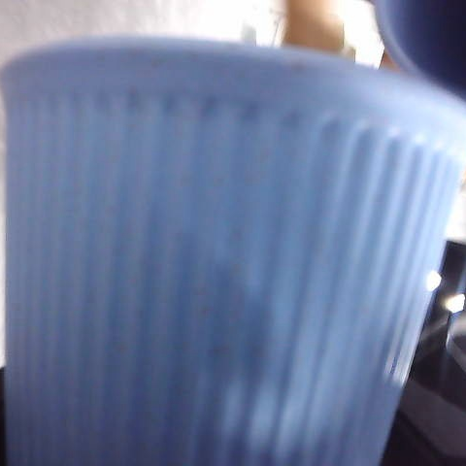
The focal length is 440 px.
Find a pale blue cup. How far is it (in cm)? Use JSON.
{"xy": [228, 209], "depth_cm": 5.7}
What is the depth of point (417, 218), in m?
0.064
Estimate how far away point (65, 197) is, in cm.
6.2
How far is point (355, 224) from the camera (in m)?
0.059
